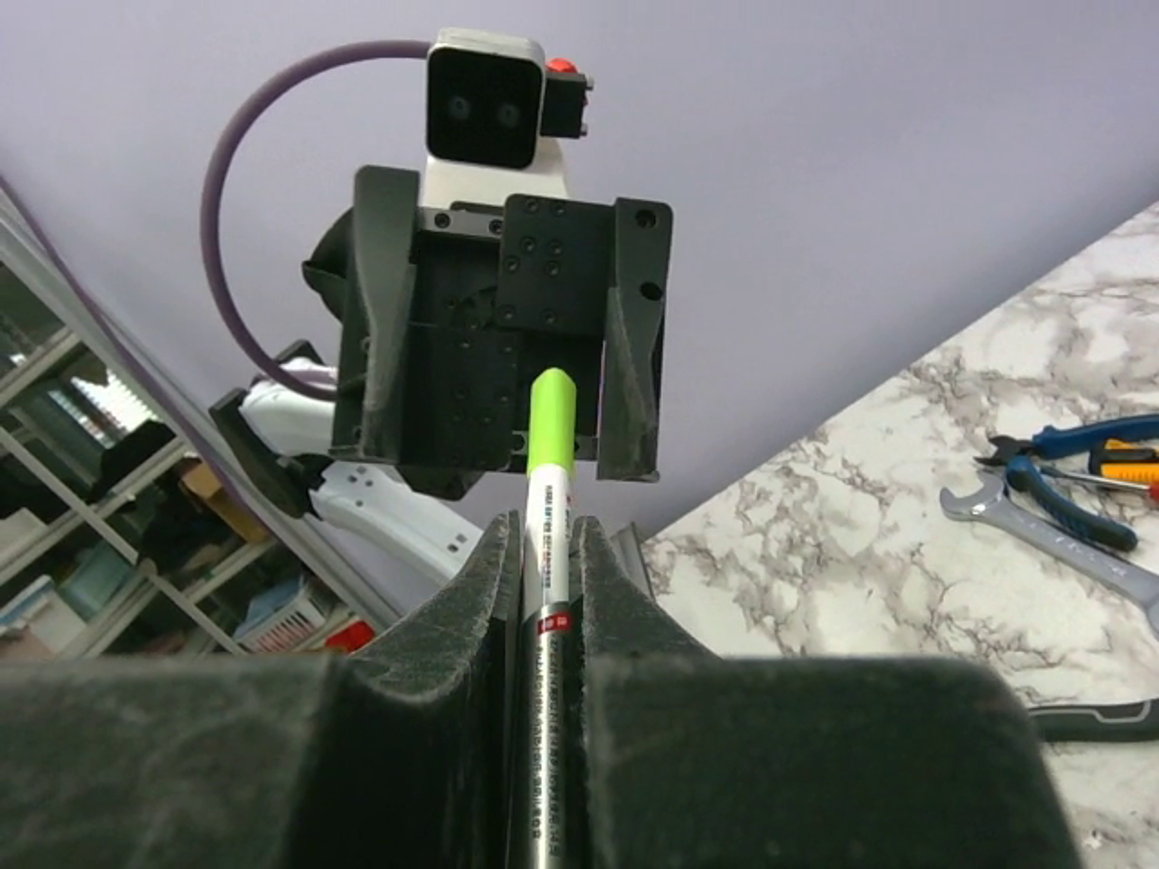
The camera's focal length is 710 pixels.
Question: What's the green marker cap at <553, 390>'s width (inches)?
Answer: 0.5

